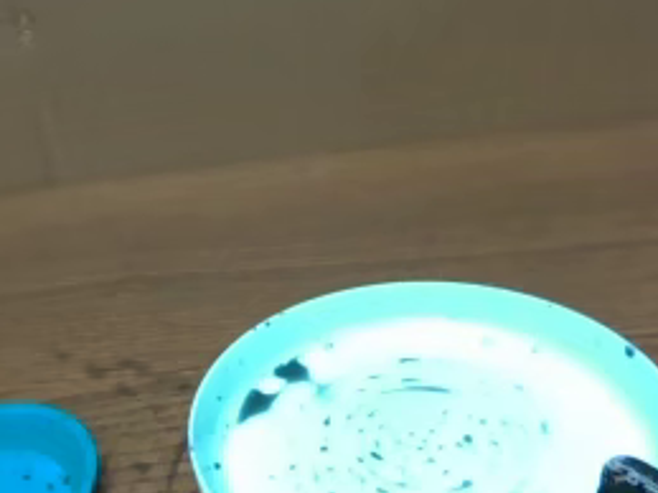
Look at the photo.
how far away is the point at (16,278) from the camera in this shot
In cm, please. 49.7
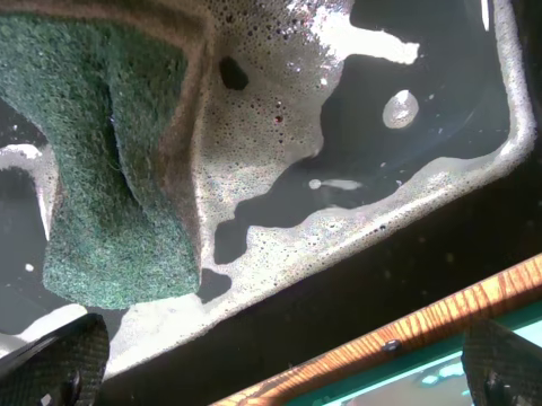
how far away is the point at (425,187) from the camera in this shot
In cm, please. 14.5
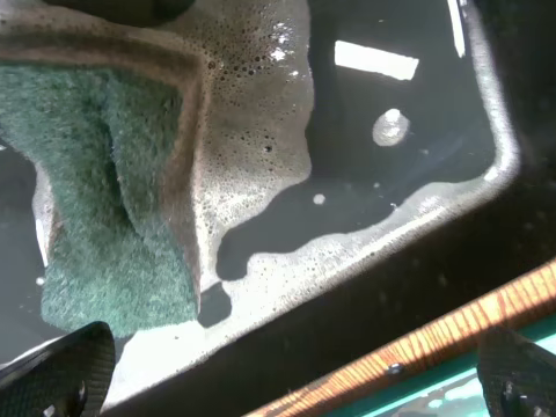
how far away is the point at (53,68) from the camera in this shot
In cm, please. 8.3
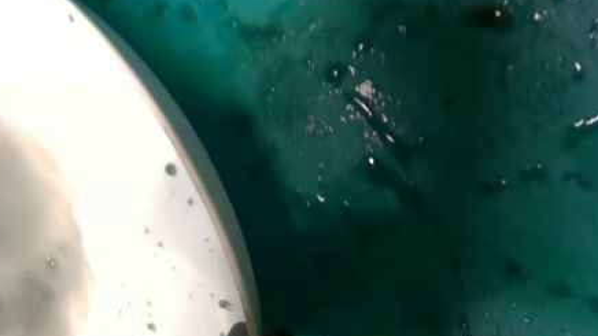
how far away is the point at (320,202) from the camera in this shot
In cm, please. 9.0
